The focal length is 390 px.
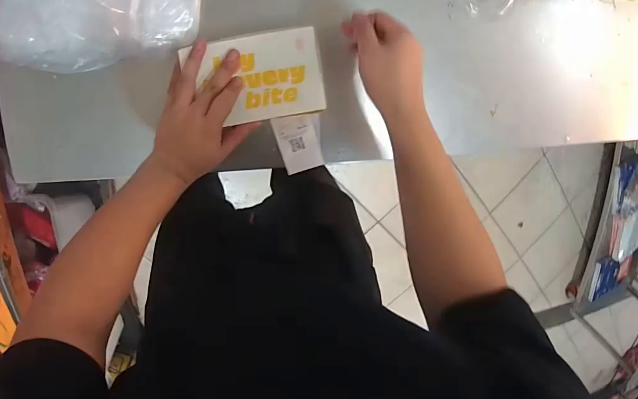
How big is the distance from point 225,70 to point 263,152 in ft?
0.48

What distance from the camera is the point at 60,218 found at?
101.2 centimetres

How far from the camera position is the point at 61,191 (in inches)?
41.59

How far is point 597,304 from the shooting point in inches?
77.66

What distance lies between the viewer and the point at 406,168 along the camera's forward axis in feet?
1.34

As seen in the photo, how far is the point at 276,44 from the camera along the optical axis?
18.25 inches

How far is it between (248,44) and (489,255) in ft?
1.26

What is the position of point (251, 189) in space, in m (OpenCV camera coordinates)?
(-0.253, -0.035, 1.451)

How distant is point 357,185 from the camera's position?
1.56m

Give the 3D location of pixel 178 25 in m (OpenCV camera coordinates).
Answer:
(-0.185, -0.226, 0.451)

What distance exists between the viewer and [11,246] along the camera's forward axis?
64.5cm

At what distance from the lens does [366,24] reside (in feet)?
1.31

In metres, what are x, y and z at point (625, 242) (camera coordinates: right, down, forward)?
(1.771, 0.308, 1.722)

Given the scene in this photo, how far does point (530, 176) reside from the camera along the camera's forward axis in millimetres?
1735
